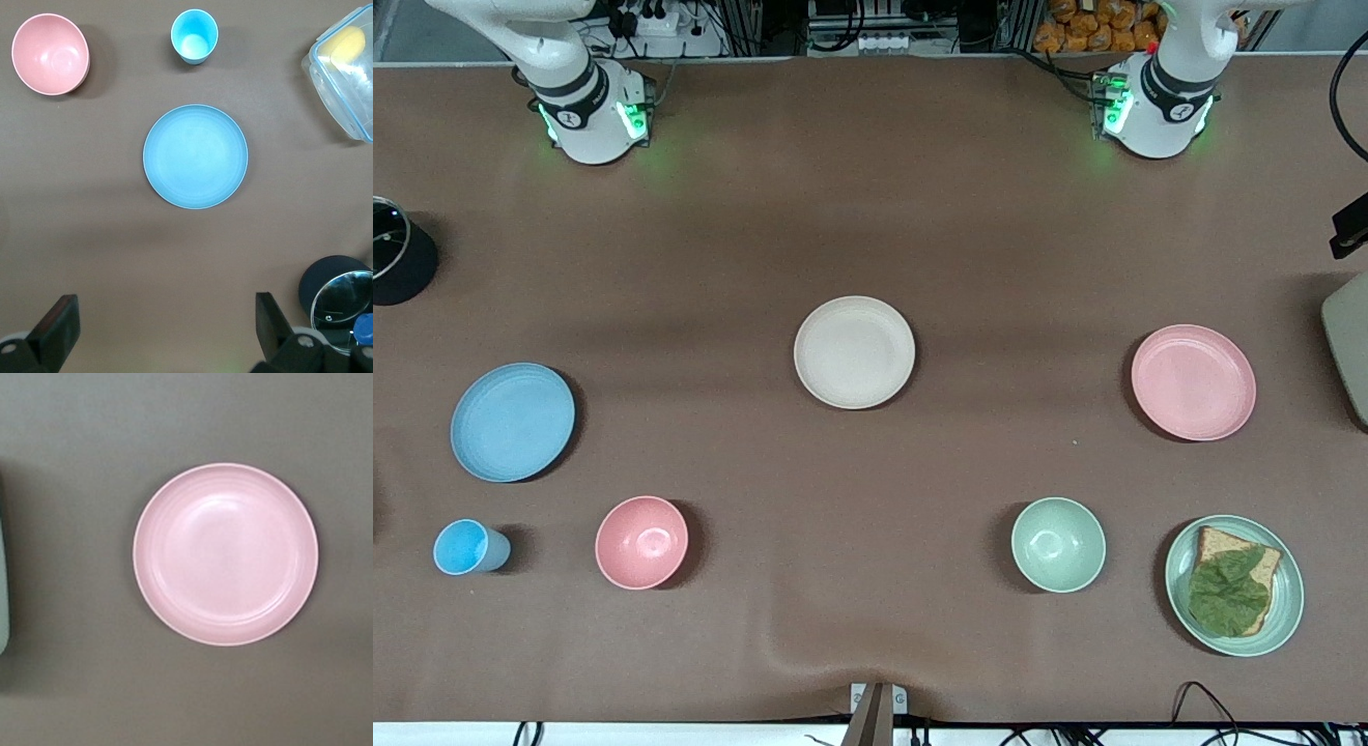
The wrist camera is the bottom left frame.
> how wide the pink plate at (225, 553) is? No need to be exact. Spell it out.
two hundred two millimetres
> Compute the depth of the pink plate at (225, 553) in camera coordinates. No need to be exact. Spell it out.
six hundred seven millimetres
